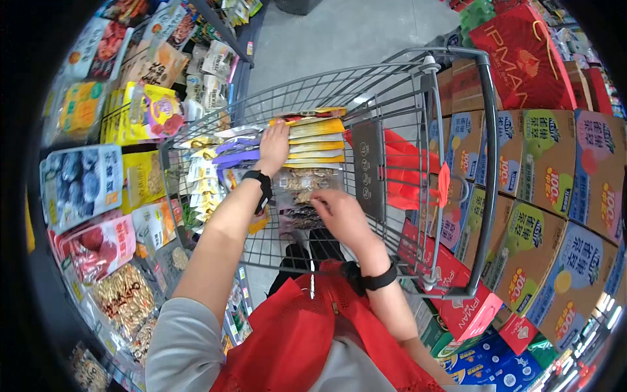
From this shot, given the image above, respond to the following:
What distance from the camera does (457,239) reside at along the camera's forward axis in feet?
2.460

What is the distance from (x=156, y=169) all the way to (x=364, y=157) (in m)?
0.693

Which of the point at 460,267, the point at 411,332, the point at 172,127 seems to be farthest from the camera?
the point at 460,267

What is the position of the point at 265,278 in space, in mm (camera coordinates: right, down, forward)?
(-494, 508, 1376)

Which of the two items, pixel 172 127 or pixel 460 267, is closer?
pixel 172 127

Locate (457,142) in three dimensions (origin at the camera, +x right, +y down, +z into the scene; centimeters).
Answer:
(59.0, -31.9, 78.0)

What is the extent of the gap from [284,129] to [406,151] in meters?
0.304

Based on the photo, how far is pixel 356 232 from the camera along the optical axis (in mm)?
313

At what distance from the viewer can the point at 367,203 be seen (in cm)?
57.6

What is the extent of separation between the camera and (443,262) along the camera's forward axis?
85.7 cm

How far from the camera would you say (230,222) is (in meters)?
0.282

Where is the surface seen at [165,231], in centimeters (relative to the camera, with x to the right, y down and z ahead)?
(-59.0, 7.6, 52.7)

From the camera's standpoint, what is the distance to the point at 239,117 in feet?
3.129

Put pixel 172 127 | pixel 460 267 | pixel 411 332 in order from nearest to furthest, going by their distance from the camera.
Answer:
pixel 411 332
pixel 172 127
pixel 460 267

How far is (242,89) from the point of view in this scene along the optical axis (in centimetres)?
92.4

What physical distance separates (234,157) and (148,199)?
1.197 ft

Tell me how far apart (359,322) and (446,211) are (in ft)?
2.631

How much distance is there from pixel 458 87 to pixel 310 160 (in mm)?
834

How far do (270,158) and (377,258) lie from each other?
32.1cm

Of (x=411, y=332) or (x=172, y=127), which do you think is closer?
(x=411, y=332)

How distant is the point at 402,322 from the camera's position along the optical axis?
11.43 inches

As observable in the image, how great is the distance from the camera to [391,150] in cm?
44.3
